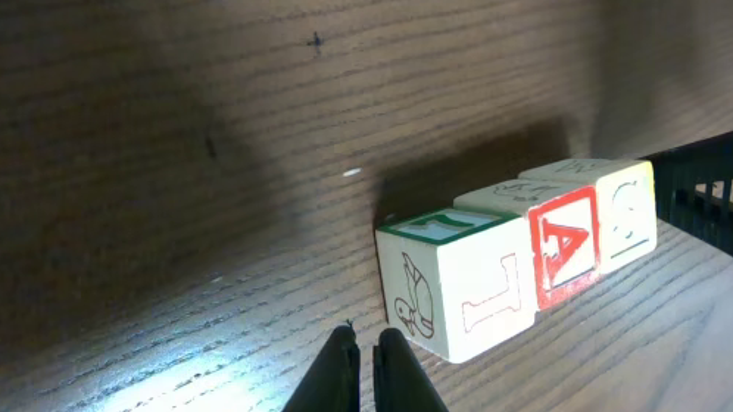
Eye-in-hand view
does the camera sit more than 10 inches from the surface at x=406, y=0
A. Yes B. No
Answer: B
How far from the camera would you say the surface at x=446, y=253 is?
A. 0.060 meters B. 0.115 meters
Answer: B
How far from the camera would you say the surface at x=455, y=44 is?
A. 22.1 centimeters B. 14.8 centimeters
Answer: B
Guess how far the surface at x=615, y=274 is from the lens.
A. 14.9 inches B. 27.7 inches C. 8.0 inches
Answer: C
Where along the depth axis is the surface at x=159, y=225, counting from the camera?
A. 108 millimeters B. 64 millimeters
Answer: A
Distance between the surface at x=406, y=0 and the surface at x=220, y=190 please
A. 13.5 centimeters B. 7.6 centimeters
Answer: B
